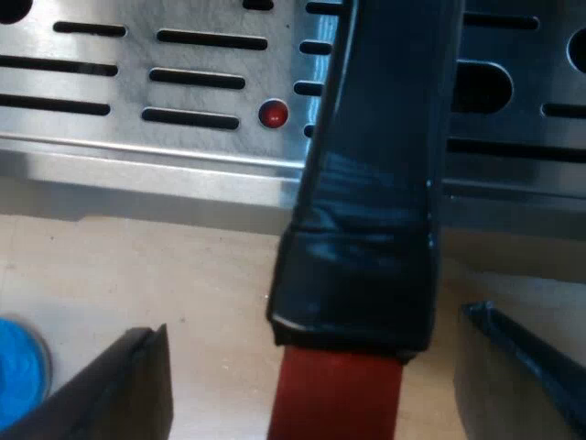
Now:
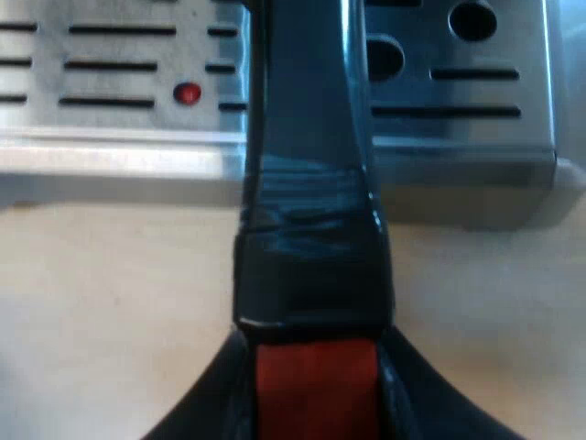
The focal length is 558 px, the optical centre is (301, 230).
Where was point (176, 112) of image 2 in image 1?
[260, 135]
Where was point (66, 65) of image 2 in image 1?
[152, 75]
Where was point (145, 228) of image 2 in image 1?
[215, 243]
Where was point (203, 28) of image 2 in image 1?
[295, 43]
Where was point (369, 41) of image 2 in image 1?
[475, 68]
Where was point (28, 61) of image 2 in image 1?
[114, 69]
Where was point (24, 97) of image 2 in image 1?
[107, 107]
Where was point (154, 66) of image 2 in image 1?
[241, 83]
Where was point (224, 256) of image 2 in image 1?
hidden
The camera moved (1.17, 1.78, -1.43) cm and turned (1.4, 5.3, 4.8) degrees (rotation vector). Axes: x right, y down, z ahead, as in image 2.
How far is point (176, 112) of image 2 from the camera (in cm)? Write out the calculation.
Match in image 1: (260, 135)
Lens distortion: small
Without the rotation = (260, 135) rotated by (-1.4, -5.3, -4.8) degrees = (201, 154)
Parallax in y = 154 - 112 = 42 px
Pixels from centre = 154 - 230 = -76 px
Depth = (focal length * move down - pixels from centre * move ahead) / parallax = (558 * 1.78 - (-76) * (-1.43)) / 42 = (993.24 - 108.68) / 42 = 884.56 / 42 = 21.1 cm
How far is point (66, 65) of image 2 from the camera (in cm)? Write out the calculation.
Match in image 1: (152, 75)
Lens distortion: small
Without the rotation = (152, 75) rotated by (-1.4, -5.3, -4.8) degrees = (84, 101)
Parallax in y = 101 - 65 = 36 px
Pixels from centre = 101 - 230 = -129 px
Depth = (focal length * move down - pixels from centre * move ahead) / parallax = (558 * 1.78 - (-129) * (-1.43)) / 36 = (993.24 - 184.47) / 36 = 808.77 / 36 = 22.5 cm
